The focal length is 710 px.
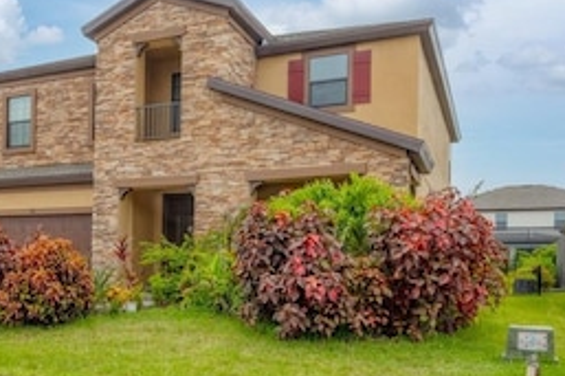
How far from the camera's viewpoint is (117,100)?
17.9 meters

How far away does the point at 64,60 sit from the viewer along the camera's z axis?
67.4ft

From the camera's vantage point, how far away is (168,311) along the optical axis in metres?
13.5

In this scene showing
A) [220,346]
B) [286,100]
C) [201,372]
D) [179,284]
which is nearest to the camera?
[201,372]

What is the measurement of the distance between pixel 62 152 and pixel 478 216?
12.7 m

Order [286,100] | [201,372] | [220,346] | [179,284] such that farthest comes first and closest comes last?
[286,100] > [179,284] > [220,346] > [201,372]

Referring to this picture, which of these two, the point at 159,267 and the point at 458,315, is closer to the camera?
the point at 458,315

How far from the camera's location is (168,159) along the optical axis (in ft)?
56.3

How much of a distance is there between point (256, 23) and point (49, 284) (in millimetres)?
9724

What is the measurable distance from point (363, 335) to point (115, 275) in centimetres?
794

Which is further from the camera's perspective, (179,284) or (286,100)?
(286,100)

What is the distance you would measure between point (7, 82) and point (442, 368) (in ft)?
55.0

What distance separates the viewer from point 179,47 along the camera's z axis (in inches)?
735

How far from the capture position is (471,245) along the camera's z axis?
36.1 ft

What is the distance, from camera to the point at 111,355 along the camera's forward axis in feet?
31.6

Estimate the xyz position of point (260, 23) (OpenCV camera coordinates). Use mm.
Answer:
(-681, -4183, 19288)

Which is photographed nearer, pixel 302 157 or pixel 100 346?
pixel 100 346

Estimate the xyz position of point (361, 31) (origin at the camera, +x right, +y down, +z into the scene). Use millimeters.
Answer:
(1763, -3722, 18811)

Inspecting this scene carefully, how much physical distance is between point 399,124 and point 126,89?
21.9ft

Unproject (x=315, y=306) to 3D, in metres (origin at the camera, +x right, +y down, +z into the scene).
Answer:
(0.45, 1.72, 10.50)

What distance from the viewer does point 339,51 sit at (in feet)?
63.0

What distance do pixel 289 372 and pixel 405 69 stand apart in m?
11.4

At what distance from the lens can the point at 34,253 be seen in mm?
12233
